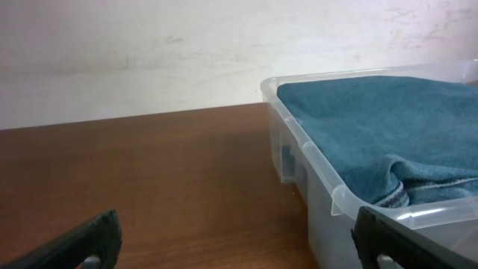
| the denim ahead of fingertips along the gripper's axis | 17.5 cm |
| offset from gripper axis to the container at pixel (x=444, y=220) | right by 12.1 cm, down by 3.4 cm |
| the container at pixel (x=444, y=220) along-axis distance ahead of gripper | 3.4 cm |
